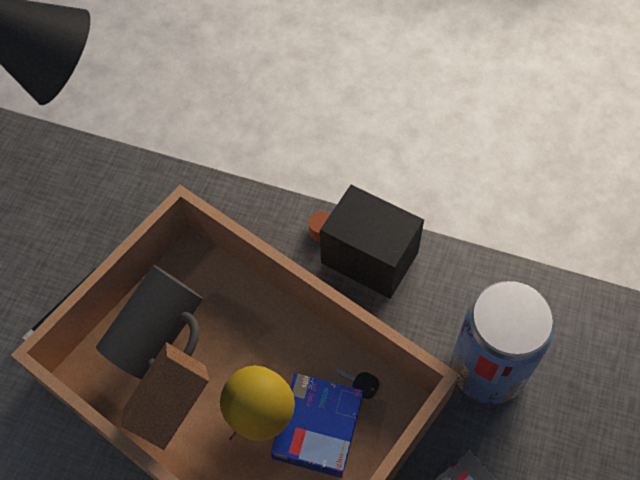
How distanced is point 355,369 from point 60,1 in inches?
63.52

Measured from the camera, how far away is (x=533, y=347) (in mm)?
749

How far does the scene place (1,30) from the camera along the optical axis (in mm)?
764

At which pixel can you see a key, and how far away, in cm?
(362, 382), 87.9 cm

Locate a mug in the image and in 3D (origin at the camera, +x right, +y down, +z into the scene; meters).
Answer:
[151, 323], at (-0.173, 0.086, 0.827)

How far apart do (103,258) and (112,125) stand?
1017 millimetres

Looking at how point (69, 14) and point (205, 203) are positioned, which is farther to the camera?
point (205, 203)

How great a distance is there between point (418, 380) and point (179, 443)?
10.38 inches

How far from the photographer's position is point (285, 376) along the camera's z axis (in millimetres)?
887

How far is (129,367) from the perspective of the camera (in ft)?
2.703

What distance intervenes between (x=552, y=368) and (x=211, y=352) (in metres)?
0.380

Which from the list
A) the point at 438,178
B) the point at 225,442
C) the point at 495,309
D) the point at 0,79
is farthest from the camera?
the point at 0,79

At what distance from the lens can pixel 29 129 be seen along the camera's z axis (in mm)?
1061

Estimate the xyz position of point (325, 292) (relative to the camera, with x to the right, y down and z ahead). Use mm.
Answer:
(6, 56, 856)

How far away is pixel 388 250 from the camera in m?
0.872

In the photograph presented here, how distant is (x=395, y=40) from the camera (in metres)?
2.022

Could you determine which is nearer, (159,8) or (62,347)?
(62,347)

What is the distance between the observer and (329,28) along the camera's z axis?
6.712ft

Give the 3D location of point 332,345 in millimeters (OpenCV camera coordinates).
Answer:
(14, 119, 903)
